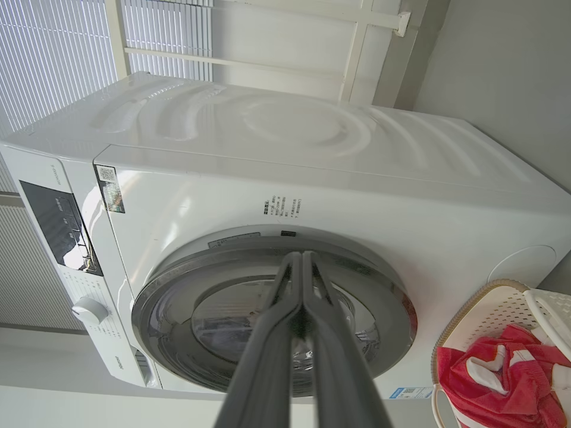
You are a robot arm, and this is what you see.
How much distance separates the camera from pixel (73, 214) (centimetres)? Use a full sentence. The distance between the lens and pixel (73, 214) is 42.8 centimetres.
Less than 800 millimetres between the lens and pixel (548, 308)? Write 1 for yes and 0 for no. 1
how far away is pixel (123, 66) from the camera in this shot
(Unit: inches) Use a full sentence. In camera coordinates, pixel (123, 66) has a depth of 43.7 inches.
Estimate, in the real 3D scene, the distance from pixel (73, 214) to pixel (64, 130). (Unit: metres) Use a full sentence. A string stretched from pixel (73, 214) to pixel (64, 130) would measure 0.125 metres.
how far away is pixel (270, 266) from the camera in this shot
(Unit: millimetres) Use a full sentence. From where the picture was taken, pixel (270, 266) is about 404 millimetres away.
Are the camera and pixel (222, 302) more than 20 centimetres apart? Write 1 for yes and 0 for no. 1
